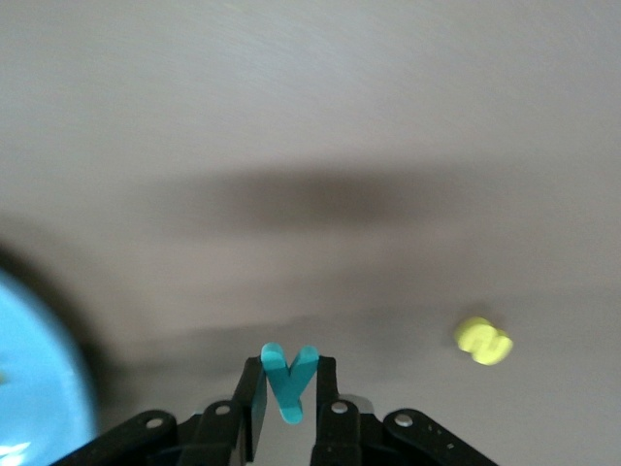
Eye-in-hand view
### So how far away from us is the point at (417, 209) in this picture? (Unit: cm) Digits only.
17.9

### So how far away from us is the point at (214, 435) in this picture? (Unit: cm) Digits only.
10.0

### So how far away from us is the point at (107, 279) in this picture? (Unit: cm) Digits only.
18.9

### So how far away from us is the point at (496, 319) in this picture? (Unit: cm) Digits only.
19.6

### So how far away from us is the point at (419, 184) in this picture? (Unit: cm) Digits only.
17.5

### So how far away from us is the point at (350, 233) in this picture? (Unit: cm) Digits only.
18.2

